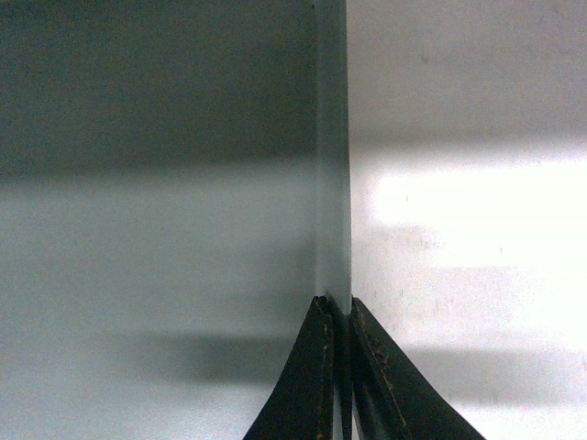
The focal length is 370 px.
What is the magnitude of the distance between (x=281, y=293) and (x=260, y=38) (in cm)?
8.4

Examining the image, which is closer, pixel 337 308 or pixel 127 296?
pixel 337 308

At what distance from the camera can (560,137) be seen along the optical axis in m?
0.114

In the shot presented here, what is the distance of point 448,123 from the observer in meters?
0.118

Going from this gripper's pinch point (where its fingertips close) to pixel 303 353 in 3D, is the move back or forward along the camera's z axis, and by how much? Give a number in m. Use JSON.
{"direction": "back", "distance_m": 0.026}

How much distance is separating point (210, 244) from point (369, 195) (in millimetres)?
50

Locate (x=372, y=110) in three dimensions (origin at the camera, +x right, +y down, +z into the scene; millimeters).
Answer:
(23, -37, 118)

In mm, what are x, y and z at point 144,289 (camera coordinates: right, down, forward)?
(-48, 19, 113)

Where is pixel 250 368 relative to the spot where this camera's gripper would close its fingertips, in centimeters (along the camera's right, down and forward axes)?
(-2.3, 1.7, 0.3)

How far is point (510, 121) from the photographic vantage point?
11.7 centimetres

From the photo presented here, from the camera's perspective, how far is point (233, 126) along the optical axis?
0.118 m

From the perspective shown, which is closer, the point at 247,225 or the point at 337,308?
the point at 337,308

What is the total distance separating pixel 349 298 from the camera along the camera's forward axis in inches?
3.56

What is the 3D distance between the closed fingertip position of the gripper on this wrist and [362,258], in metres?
0.018

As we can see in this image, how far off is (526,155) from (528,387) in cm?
6.8

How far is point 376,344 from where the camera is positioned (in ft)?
0.255

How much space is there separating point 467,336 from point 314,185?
0.204ft

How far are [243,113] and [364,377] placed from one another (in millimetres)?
86

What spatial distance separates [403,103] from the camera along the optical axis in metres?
0.119

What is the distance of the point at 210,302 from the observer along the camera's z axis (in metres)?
0.109

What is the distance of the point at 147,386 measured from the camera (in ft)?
0.352

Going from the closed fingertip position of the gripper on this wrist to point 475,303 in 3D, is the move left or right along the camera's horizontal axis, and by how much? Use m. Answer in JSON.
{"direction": "right", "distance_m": 0.042}

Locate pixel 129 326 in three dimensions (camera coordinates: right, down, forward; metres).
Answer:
(-0.052, 0.030, 0.112)

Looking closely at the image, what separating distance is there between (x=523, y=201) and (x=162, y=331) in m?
0.115
